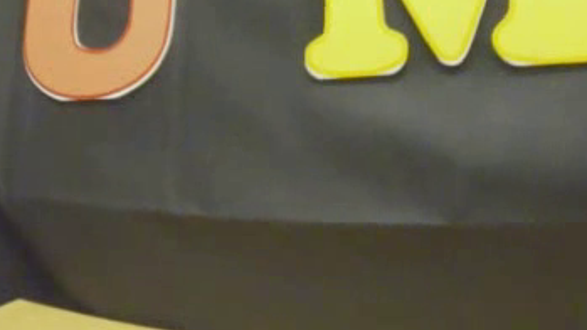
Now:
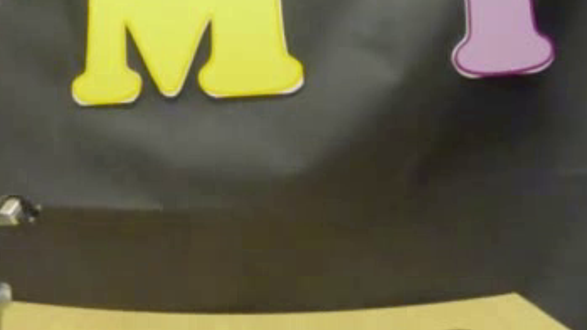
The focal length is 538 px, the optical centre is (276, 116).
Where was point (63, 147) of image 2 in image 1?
[293, 137]
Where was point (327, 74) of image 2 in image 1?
out of view
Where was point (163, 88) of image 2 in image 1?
[442, 53]
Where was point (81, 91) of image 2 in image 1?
[318, 60]
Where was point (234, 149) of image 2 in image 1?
[542, 136]
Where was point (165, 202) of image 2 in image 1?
[457, 214]
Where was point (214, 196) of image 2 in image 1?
[526, 204]
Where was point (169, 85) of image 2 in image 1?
[449, 49]
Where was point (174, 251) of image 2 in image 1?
[461, 281]
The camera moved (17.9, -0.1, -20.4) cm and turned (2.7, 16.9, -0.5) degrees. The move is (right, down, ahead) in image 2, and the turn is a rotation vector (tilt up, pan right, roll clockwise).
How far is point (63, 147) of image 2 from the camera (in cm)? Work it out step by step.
Match in image 1: (293, 137)
Lens distortion: too large to triangulate
Depth by eye ~ 75.8 cm
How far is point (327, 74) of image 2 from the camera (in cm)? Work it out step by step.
Match in image 1: out of view, so can't triangulate
Depth by eye ~ 72.6 cm
